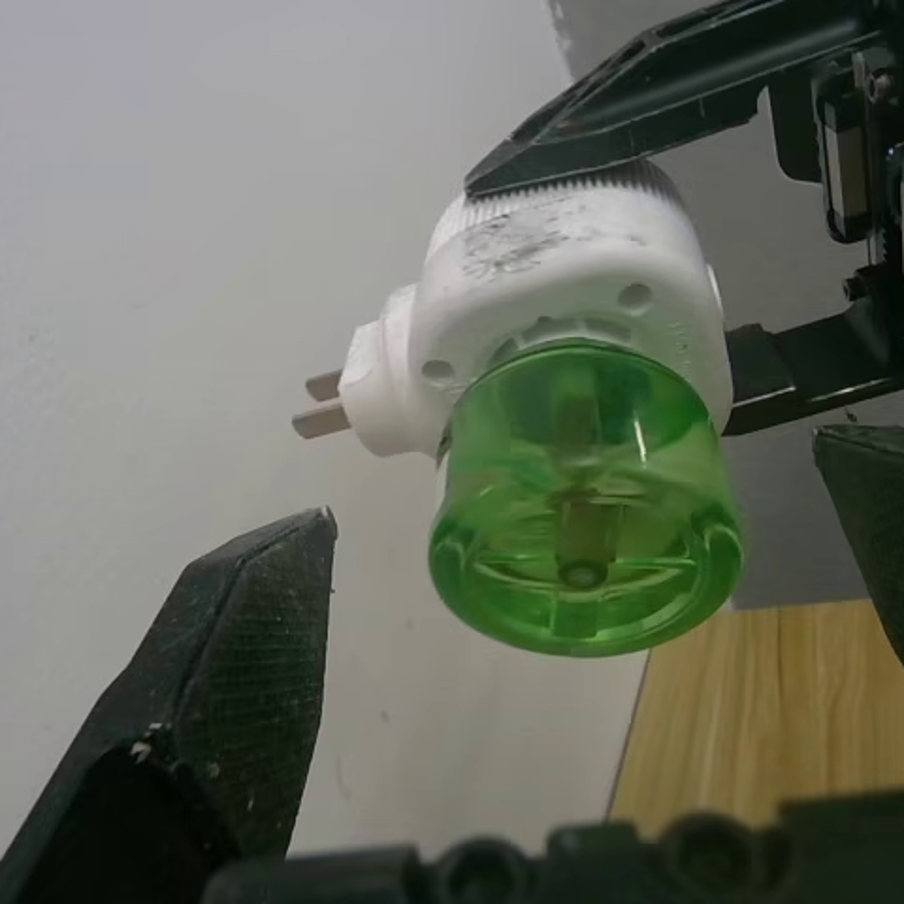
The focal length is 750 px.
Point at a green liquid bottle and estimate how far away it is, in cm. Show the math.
Location: (588, 535)
Edges: (585, 343), (585, 654)
Apparent size = 654 - 343 = 311 px
Real size ≈ 4.5 cm
Distance = focal length * real size / apparent size = 750 * 4.5 / 311 = 10.9 cm
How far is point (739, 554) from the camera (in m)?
0.102
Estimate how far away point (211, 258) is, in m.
0.314
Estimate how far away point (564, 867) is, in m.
0.059
